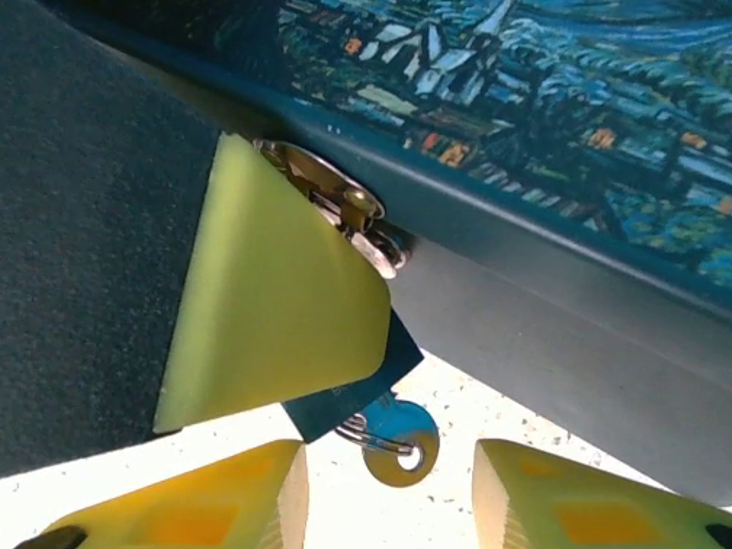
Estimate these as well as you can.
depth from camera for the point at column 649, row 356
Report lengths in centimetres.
approximately 8.3 cm

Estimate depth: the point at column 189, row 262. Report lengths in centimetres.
approximately 6.3 cm

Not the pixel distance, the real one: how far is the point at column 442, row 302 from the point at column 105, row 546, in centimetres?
approximately 6.9 cm

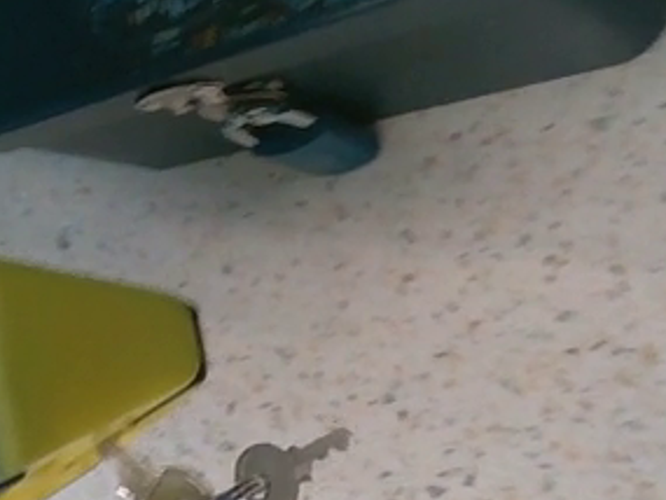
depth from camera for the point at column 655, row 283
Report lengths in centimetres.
approximately 20.8 cm

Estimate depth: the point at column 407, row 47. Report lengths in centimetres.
approximately 19.4 cm

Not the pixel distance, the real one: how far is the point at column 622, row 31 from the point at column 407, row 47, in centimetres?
approximately 4.3 cm

